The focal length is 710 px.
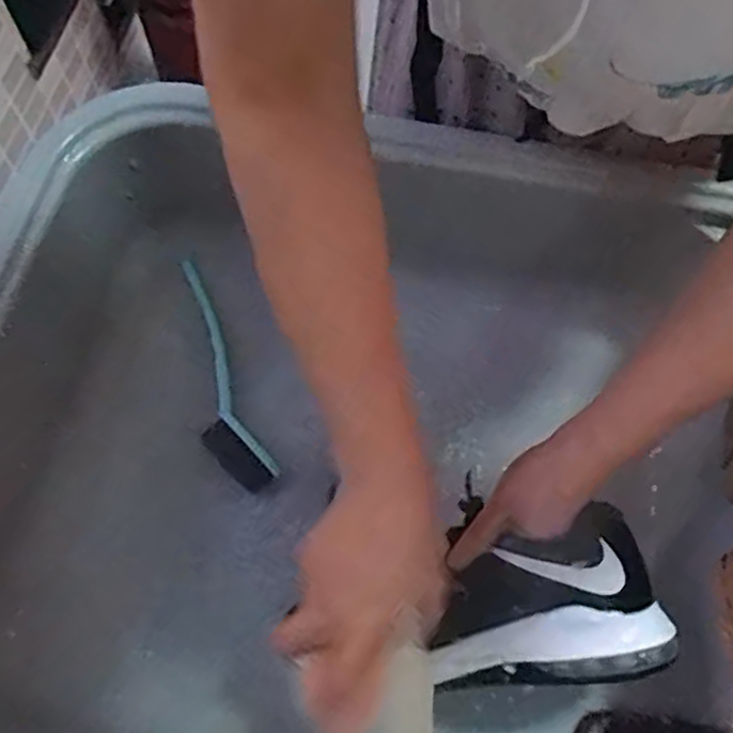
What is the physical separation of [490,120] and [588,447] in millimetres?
266

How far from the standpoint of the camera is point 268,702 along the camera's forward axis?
1.735 feet

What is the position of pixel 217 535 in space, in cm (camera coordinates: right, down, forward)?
(-12.8, 14.5, 60.5)

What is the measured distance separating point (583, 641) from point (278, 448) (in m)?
0.306

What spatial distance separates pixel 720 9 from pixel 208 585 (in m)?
0.518

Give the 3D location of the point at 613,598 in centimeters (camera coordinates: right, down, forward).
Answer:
(15.6, 14.7, 44.7)

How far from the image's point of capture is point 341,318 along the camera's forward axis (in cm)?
35.6

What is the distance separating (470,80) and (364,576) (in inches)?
14.15

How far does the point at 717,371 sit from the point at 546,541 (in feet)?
0.494

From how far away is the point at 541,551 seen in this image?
457 mm

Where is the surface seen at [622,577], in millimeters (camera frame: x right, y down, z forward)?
(162, 134, 447)

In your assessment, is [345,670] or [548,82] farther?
[345,670]

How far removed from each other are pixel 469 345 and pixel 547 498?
22.8 centimetres

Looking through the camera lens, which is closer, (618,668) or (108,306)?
(618,668)

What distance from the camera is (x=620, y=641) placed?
43.9 centimetres

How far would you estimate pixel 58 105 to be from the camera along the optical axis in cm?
122.6

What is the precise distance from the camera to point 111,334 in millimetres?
610

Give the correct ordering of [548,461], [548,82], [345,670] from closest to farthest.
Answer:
[548,82] → [345,670] → [548,461]

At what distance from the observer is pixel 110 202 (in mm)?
579

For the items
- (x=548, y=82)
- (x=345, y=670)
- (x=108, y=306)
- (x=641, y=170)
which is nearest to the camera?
(x=548, y=82)

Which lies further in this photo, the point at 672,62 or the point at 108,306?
the point at 108,306

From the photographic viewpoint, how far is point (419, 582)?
1.360 ft

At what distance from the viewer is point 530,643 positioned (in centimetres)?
44.9
